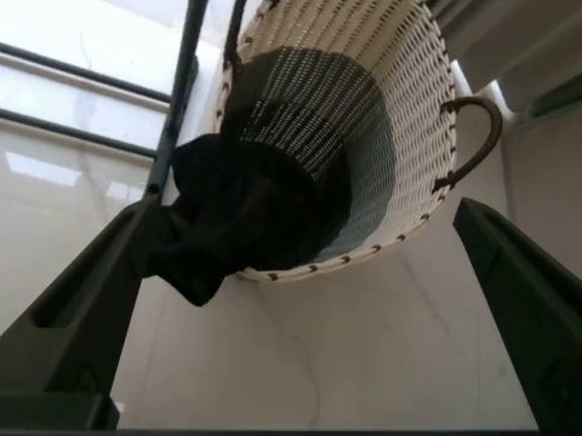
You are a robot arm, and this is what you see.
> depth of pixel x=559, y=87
104.4 centimetres
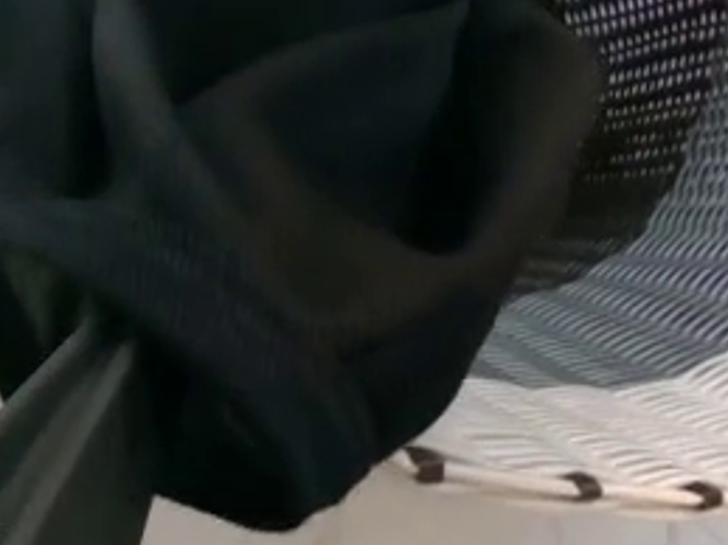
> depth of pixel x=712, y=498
23.8 centimetres
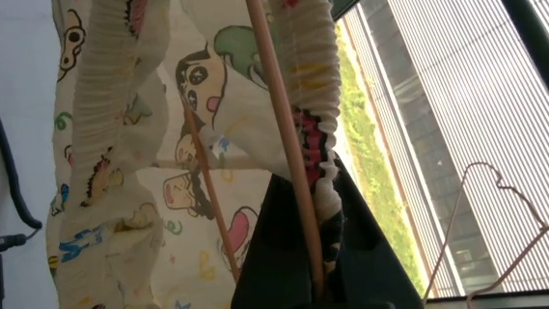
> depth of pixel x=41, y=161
98.8 centimetres
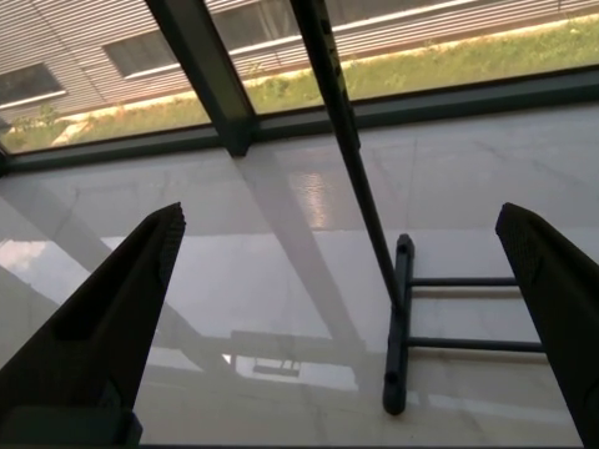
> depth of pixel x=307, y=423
77.6 centimetres
